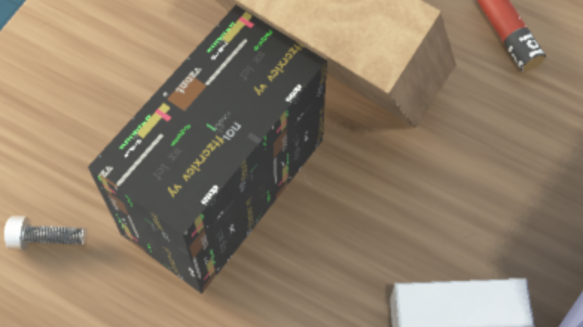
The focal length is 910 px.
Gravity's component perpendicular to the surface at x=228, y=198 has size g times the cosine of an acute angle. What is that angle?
Approximately 90°.
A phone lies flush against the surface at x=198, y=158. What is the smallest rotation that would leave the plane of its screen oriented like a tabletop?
Approximately 0°.
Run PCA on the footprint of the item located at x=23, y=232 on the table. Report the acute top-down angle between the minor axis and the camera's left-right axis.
Approximately 86°.
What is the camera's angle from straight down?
Approximately 24°.
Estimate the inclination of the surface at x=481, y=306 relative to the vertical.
Approximately 90°.
